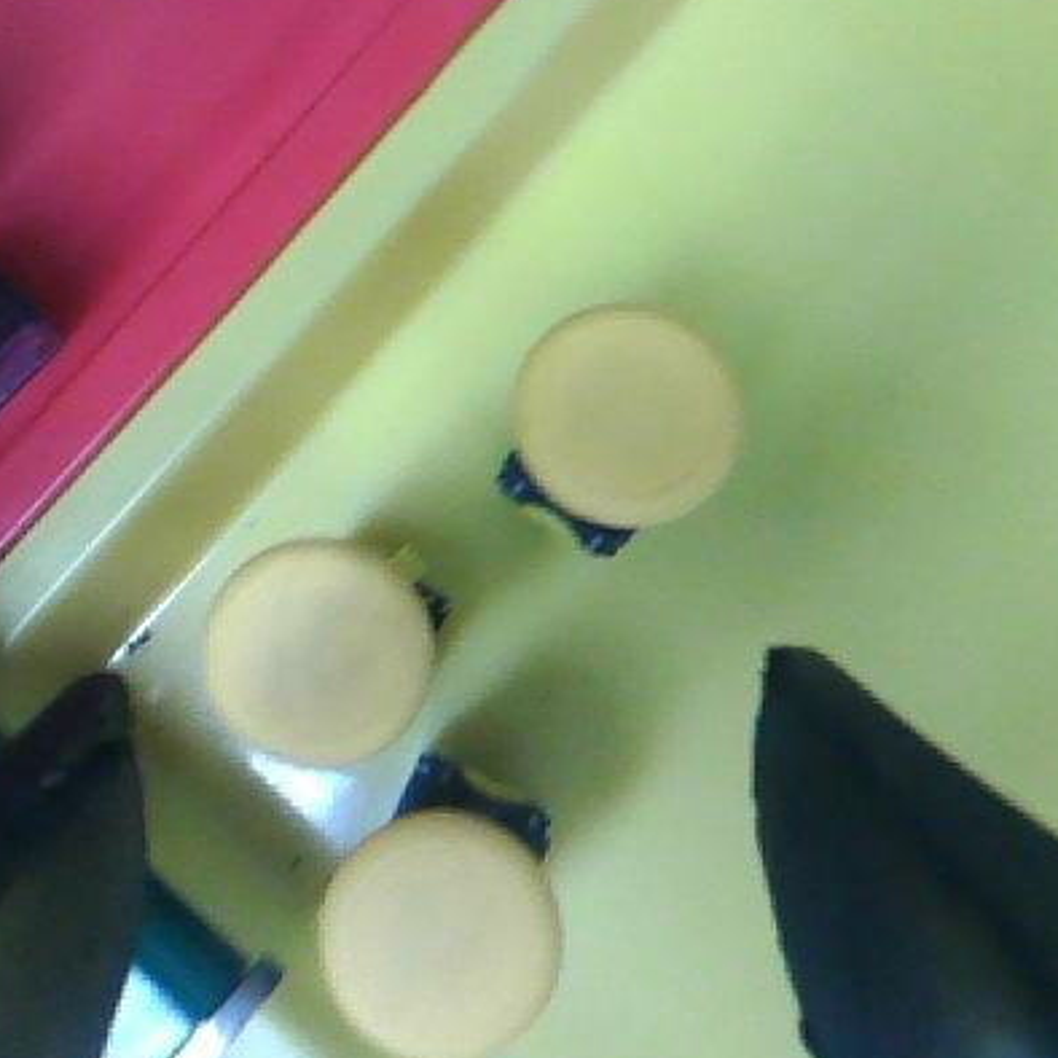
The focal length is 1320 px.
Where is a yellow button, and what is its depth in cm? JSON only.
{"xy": [439, 927], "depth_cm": 20.8}
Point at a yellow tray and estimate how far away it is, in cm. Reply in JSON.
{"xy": [906, 84], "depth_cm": 30.5}
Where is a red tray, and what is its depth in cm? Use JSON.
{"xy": [140, 9], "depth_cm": 31.4}
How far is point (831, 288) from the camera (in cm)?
29.8
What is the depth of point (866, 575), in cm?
28.8
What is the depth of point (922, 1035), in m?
0.082
